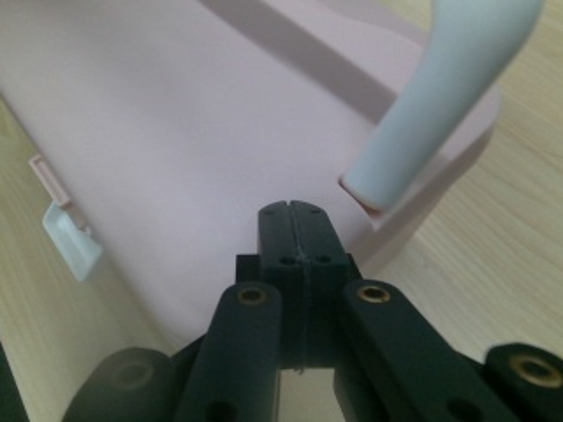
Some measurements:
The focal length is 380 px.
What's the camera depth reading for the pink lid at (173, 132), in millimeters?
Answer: About 151 millimeters.
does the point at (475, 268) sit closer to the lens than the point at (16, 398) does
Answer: yep
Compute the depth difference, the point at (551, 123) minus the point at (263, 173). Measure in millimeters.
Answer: Estimated 168 millimeters.
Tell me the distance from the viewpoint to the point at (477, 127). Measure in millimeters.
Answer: Estimated at 136 millimeters.
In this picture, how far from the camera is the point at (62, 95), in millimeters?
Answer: The depth is 162 millimeters.
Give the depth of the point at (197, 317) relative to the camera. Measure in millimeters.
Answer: It's roughly 105 millimeters from the lens.
